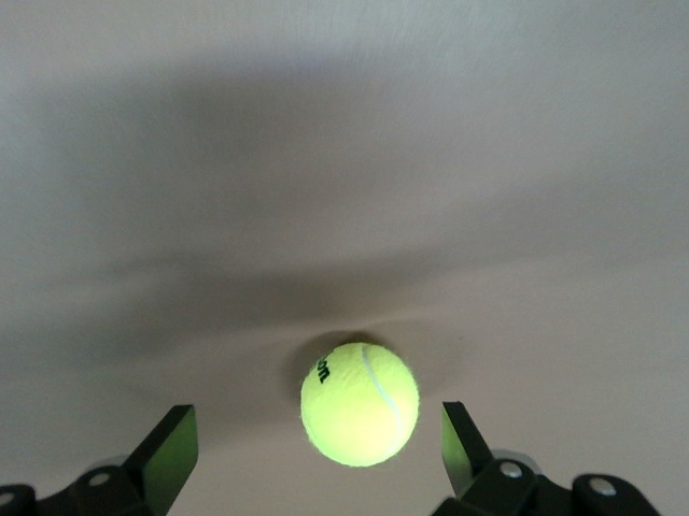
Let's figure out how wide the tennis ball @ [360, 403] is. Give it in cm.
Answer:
6.4 cm.
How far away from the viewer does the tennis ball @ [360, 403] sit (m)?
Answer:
0.207 m.
